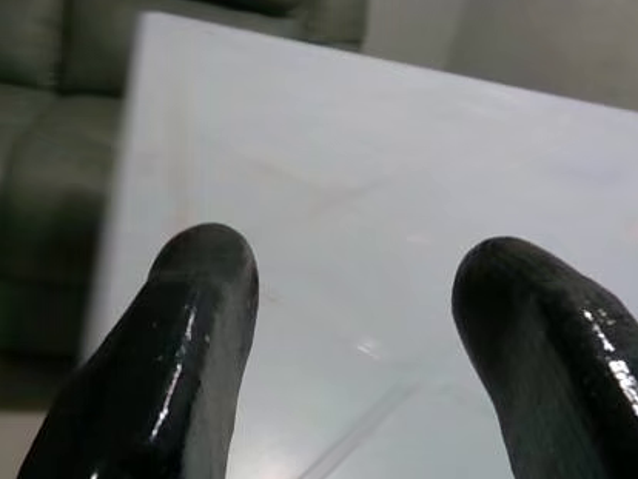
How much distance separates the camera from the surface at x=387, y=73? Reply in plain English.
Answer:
In camera coordinates, the surface at x=387, y=73 has a depth of 723mm.
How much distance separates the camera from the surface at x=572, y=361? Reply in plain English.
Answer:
In camera coordinates, the surface at x=572, y=361 has a depth of 69mm.
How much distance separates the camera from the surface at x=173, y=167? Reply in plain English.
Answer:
In camera coordinates, the surface at x=173, y=167 has a depth of 365mm.
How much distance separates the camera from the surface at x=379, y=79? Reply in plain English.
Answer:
In camera coordinates, the surface at x=379, y=79 has a depth of 712mm.
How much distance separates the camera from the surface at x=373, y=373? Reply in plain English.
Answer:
In camera coordinates, the surface at x=373, y=373 has a depth of 251mm.
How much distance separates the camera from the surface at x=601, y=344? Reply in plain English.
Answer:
In camera coordinates, the surface at x=601, y=344 has a depth of 68mm.
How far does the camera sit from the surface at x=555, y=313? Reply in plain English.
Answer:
The camera sees the surface at x=555, y=313 at a depth of 74mm.
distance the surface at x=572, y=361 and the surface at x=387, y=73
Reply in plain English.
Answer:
The distance separating the surface at x=572, y=361 and the surface at x=387, y=73 is roughly 689mm.
